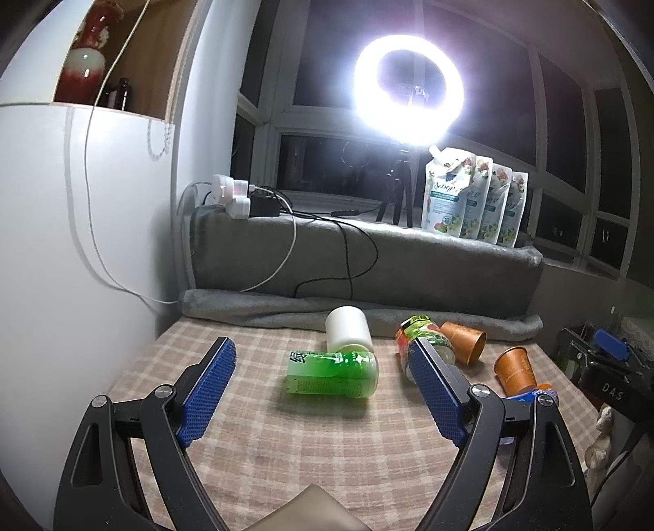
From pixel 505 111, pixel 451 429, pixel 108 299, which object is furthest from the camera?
pixel 505 111

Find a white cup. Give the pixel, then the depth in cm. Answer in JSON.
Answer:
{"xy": [348, 333], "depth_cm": 36.0}

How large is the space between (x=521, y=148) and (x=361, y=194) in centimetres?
106.4

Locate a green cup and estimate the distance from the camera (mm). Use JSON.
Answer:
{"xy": [331, 374], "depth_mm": 294}

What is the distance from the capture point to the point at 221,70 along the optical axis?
1.524 ft

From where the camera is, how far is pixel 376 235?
45.3 cm

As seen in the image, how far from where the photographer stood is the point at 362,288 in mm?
484

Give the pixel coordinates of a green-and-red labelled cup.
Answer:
(423, 333)

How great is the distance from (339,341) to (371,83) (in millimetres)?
519

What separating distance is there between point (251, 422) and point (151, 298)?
1.024 feet

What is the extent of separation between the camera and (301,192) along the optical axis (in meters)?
1.185

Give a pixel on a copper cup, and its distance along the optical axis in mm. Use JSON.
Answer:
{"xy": [464, 347], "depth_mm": 370}

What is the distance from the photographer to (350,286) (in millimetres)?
483

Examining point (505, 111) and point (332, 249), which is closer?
point (332, 249)

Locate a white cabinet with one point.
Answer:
[61, 245]

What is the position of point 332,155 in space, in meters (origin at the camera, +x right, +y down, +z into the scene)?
(0.047, -0.565, 1.123)

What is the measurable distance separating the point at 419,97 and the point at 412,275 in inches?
16.81

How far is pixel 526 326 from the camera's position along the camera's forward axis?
1.428 ft

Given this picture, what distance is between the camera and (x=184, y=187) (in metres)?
0.470

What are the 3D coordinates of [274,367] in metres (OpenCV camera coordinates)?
(-0.074, 0.145, 0.361)

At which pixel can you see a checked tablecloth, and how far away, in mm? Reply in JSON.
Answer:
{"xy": [254, 441], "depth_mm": 231}

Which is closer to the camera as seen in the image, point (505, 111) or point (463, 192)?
point (463, 192)

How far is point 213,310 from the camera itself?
0.437m
